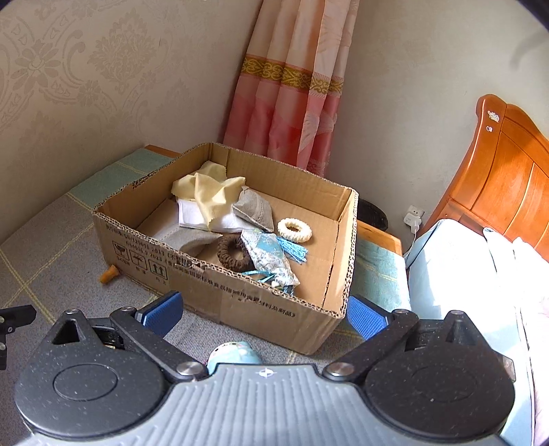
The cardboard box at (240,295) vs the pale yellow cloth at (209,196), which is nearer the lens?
The cardboard box.
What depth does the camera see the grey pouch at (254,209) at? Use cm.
32.0cm.
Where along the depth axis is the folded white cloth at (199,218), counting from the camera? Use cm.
29.5cm.
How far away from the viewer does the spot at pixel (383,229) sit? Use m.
1.047m.
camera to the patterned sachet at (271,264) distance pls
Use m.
0.257m.
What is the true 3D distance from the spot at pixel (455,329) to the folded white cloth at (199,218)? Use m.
0.275m.
